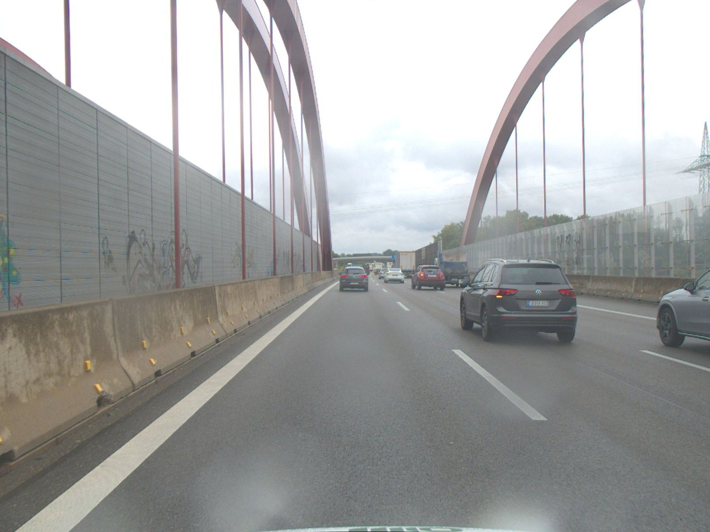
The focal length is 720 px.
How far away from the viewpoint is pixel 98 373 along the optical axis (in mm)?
7272

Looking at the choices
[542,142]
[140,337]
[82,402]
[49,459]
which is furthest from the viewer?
[542,142]

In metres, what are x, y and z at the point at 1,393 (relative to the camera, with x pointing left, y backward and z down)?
(2.61, -5.35, 0.90)

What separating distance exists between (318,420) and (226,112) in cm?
3214

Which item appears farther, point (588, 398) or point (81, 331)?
point (588, 398)

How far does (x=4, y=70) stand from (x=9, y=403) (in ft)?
24.7

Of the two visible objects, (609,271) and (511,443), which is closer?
(511,443)

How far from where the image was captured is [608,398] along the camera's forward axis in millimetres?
8323

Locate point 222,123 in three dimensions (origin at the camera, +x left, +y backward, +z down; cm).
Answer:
(678, -3688, -698)

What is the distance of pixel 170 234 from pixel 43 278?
330 inches

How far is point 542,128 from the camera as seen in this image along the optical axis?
56688mm

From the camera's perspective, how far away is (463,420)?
274 inches

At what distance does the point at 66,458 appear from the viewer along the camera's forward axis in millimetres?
5733

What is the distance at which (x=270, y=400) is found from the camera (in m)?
8.05

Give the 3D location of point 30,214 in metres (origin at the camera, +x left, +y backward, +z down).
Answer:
(5.37, -11.97, -0.81)

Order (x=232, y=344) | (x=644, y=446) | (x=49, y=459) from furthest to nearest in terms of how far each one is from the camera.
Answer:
(x=232, y=344) > (x=644, y=446) > (x=49, y=459)

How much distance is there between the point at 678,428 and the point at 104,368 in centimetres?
576

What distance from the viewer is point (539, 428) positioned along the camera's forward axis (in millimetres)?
6733

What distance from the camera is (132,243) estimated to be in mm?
17455

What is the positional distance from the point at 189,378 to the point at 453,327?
9.68 m

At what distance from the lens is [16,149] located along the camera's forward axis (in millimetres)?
11608

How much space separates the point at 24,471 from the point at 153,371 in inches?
144

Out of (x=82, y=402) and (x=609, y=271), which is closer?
(x=82, y=402)
